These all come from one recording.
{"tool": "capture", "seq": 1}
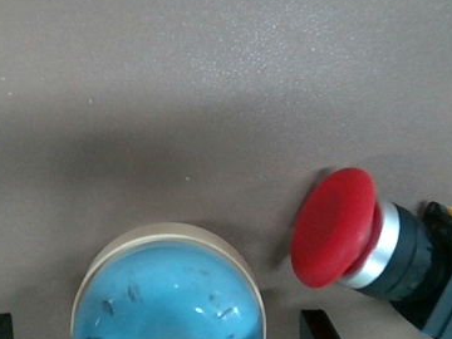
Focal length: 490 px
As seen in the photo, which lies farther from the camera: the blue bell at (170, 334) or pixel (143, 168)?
pixel (143, 168)

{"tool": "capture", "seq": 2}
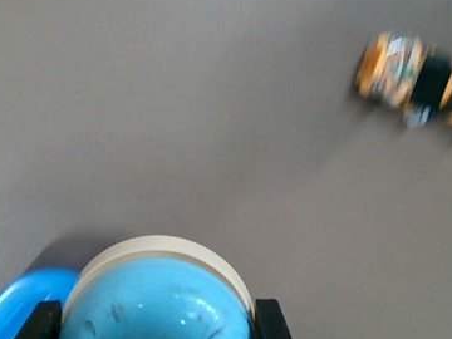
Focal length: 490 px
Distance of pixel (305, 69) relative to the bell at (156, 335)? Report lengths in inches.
7.9

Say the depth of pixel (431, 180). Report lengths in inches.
12.1

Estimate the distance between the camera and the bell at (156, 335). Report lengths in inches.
4.9

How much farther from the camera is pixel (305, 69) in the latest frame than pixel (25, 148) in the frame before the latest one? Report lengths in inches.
5.1

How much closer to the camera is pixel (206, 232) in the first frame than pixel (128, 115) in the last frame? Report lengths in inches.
4.5

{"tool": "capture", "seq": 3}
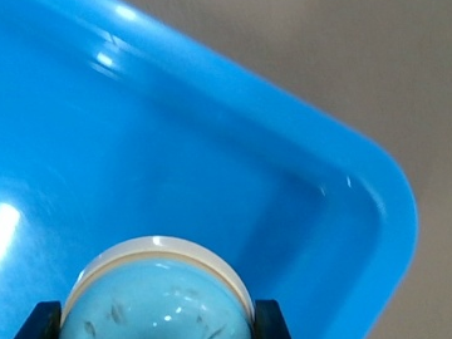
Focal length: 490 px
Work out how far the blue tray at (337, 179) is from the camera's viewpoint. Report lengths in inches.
7.2

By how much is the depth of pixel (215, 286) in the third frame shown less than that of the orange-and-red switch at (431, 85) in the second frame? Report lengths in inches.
5.1

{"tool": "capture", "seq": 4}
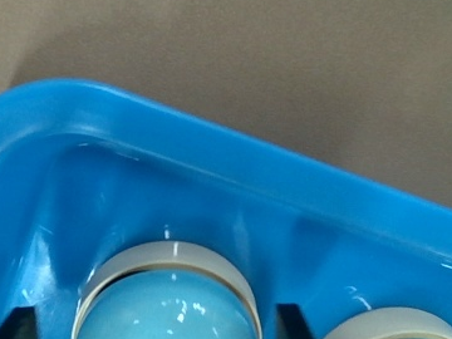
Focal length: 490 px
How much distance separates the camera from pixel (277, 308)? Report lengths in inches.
6.0

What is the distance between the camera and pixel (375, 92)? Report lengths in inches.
6.3

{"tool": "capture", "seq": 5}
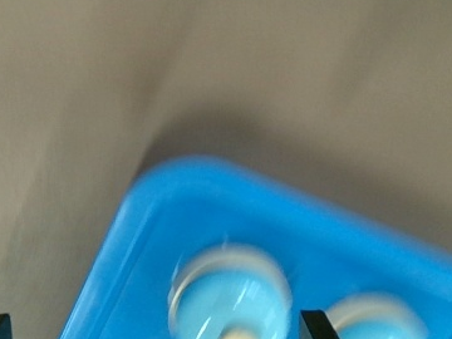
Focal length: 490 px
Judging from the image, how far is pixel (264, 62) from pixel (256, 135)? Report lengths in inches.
1.4

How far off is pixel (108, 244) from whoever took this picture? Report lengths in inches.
8.6

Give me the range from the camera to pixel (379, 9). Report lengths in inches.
8.9

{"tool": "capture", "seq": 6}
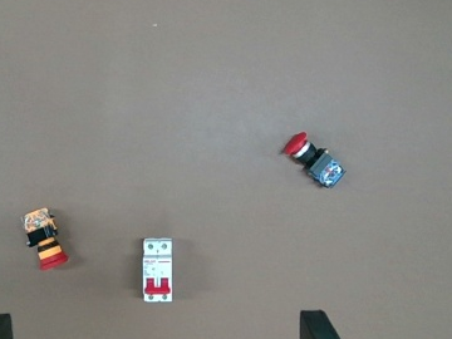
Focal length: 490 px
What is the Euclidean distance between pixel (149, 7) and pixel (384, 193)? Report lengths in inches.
16.3

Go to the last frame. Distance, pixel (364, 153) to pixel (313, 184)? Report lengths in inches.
3.3

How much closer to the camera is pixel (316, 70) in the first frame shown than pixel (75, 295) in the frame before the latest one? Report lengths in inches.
4.1

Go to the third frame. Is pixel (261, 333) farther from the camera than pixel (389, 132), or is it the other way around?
pixel (389, 132)

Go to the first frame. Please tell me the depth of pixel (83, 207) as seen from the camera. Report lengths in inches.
6.4

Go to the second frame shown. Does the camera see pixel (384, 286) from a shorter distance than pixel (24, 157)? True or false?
False.

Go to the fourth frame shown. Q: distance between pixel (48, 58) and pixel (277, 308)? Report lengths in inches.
4.1

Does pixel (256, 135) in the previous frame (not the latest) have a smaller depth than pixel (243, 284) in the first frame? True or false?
False.

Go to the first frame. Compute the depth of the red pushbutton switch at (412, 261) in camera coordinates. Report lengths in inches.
5.6

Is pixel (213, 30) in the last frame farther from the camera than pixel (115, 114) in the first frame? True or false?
True.

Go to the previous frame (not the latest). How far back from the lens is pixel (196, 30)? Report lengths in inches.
8.7

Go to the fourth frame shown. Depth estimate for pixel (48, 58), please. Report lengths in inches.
5.6

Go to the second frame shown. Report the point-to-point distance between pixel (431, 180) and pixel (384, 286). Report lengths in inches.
2.9

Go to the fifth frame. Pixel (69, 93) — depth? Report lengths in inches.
8.8

